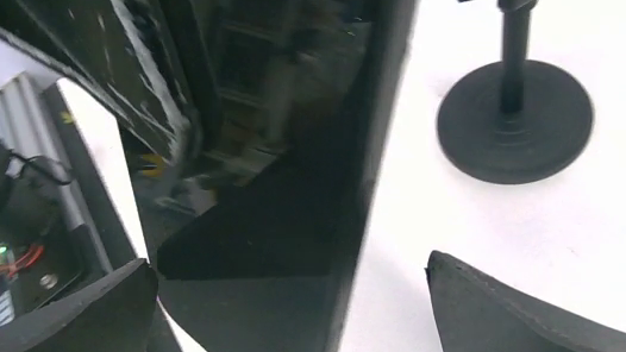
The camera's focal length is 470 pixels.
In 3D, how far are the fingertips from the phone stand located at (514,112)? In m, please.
0.278
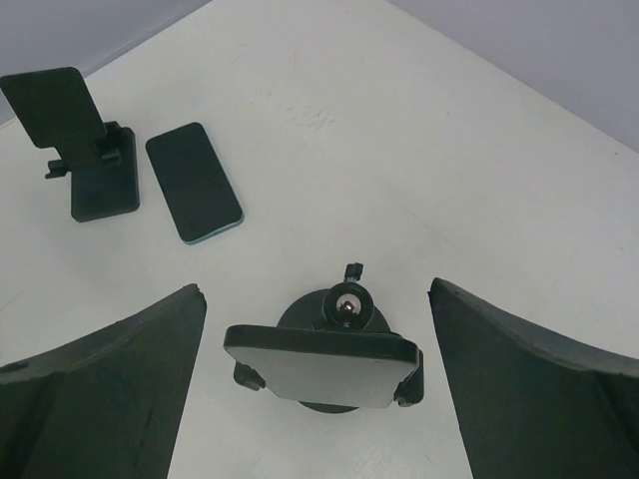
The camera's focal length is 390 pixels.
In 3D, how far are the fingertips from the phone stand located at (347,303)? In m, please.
0.062
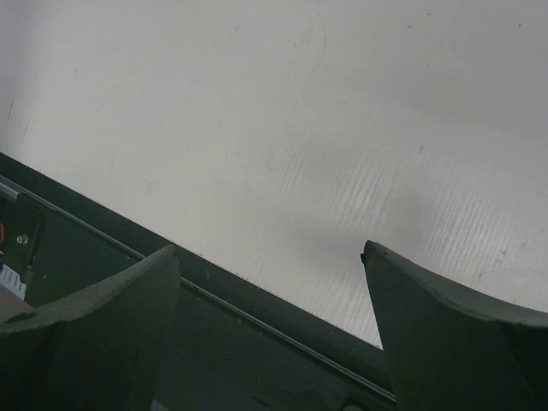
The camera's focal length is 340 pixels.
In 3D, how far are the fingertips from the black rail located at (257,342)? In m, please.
0.195
